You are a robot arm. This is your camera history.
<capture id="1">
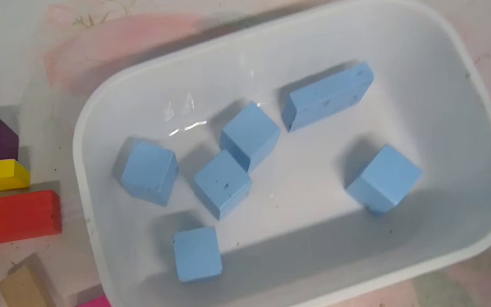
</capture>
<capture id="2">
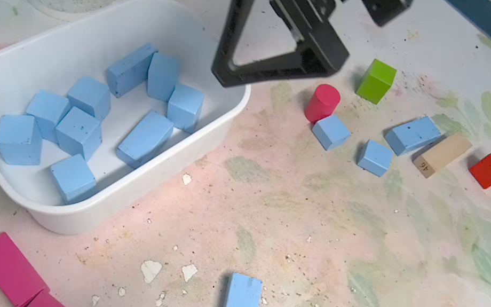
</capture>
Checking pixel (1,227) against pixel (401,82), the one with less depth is pixel (1,227).
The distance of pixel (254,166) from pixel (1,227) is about 10.0 in.
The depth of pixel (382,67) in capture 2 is 19.7 in.
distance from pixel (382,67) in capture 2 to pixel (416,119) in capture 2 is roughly 3.1 in
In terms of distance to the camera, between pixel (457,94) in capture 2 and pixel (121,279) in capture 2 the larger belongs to pixel (457,94) in capture 2.
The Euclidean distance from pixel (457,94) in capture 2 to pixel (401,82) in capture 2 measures 3.4 in.
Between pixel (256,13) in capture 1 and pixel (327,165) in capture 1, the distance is 5.3 in.
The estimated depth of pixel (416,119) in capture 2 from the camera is 20.3 in.
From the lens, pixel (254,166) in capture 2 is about 15.6 in away.
